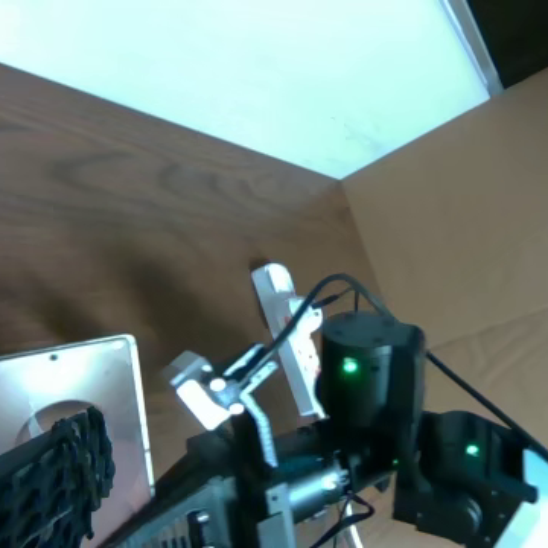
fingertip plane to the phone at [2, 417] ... 11.4 centimetres
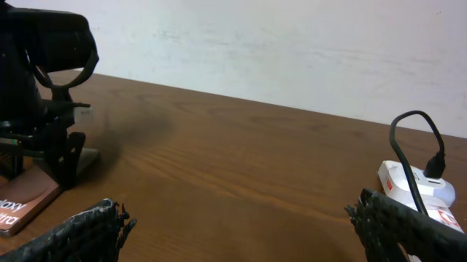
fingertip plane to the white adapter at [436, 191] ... 15.0 centimetres
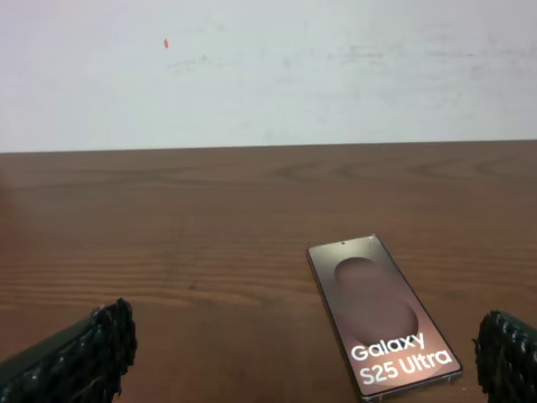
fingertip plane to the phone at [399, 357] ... 10.9 centimetres
